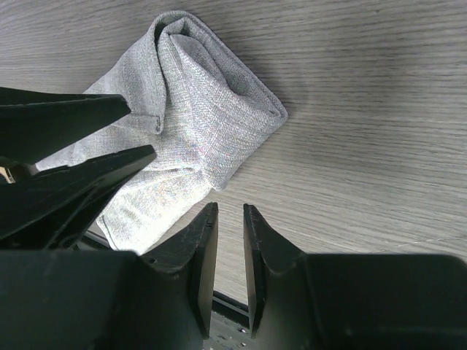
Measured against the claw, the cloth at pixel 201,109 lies left.
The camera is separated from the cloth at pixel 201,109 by 5 in.
